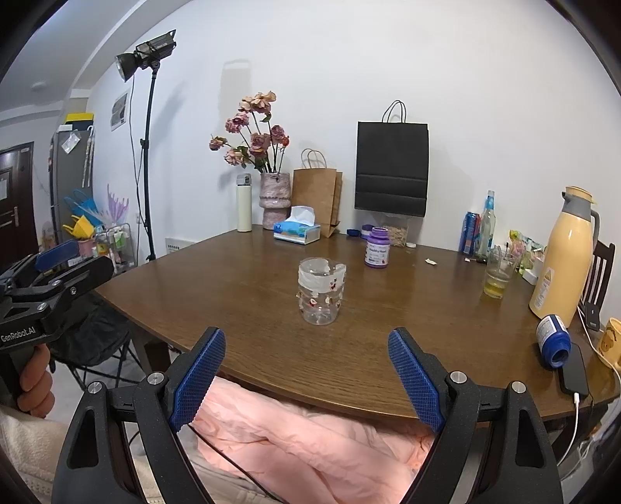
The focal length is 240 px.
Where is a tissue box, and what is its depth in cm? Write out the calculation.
Pixel: (290, 232)
Edge pixels: (273, 230), (320, 235)
Apparent size = sqrt((320 - 273)^2 + (235 - 230)^2) = 47 px
Real size ≈ 16.1 cm
Distance from the camera = focal length * real size / apparent size = 240 * 16.1 / 47 = 82.2 cm
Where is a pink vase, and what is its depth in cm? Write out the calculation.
Pixel: (274, 195)
Edge pixels: (259, 201), (290, 201)
Apparent size = 290 - 259 = 31 px
Real size ≈ 12.4 cm
Distance from the camera = focal length * real size / apparent size = 240 * 12.4 / 31 = 96.0 cm
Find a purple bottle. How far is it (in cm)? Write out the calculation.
Pixel: (378, 244)
Edge pixels: (375, 267), (380, 227)
Apparent size = sqrt((380 - 375)^2 + (267 - 227)^2) = 40 px
Real size ≈ 10.3 cm
Distance from the camera = focal length * real size / apparent size = 240 * 10.3 / 40 = 61.8 cm
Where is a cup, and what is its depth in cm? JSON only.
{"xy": [320, 277], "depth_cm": 32.6}
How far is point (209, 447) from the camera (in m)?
0.236
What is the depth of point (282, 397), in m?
0.261
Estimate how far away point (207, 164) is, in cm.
110.5
